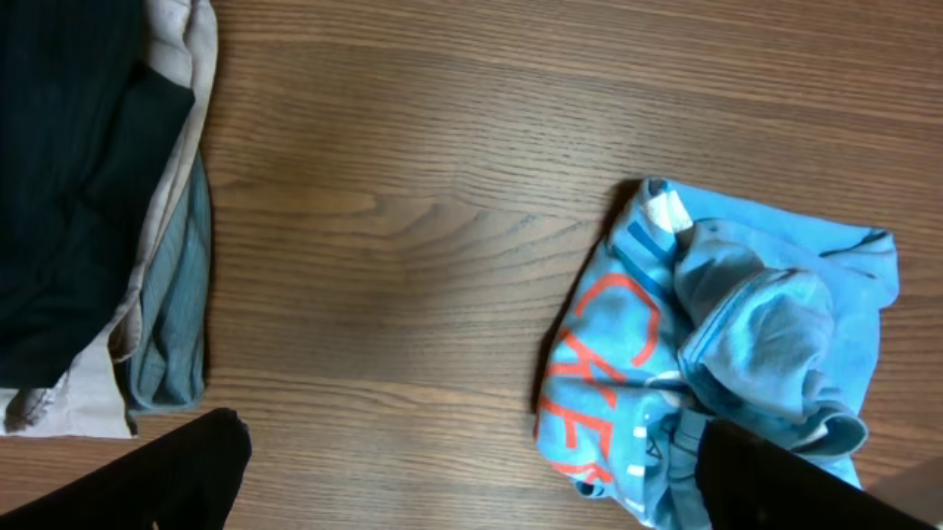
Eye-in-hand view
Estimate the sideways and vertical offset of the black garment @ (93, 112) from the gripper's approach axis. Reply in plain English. To line the gripper up with the black garment @ (93, 112) in its own frame, it should move 5.6 in to the left and 1.8 in up.
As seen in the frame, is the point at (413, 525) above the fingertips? No.
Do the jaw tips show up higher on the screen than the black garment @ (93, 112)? No.
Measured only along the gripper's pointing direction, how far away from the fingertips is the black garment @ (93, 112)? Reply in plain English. In the pointing direction, the distance still to close between the jaws and the black garment @ (93, 112) is 4.5 in.
